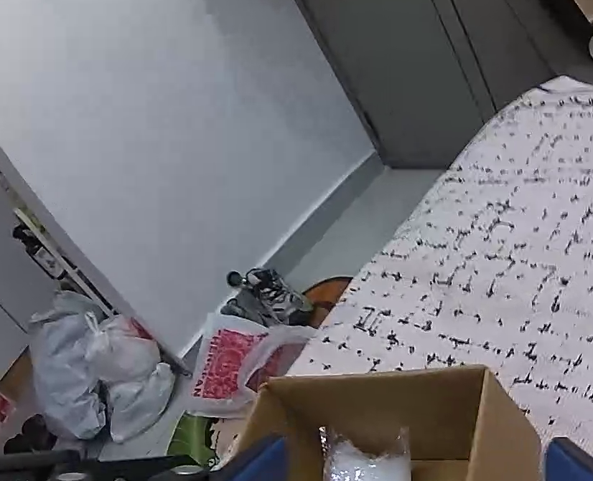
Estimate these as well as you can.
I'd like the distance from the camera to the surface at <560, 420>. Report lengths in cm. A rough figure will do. 28
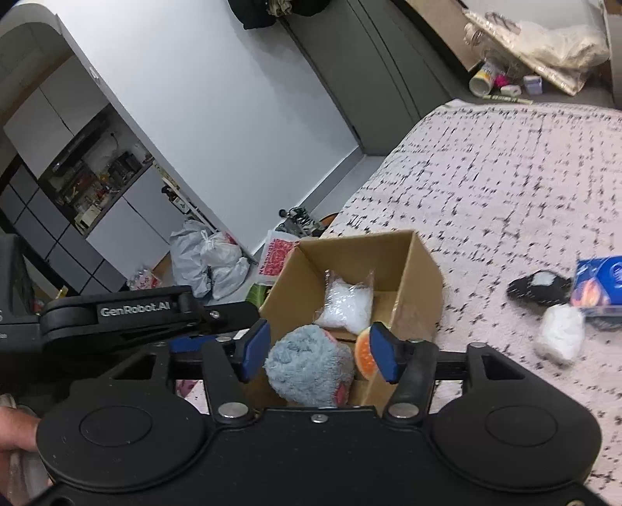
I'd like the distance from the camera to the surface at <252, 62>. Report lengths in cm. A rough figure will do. 116
